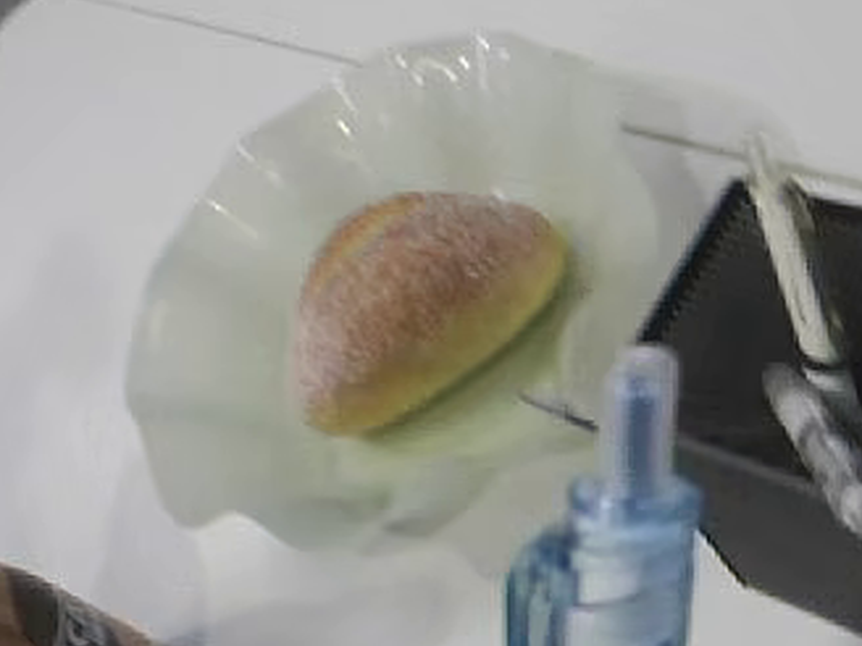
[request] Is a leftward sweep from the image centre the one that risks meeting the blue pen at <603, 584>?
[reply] no
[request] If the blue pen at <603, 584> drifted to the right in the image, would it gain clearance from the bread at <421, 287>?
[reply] yes
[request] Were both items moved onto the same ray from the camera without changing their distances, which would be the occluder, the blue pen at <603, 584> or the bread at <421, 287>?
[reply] the blue pen
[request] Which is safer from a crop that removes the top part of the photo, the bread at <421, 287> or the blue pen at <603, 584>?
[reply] the blue pen
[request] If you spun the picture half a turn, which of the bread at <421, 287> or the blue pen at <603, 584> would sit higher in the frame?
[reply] the blue pen
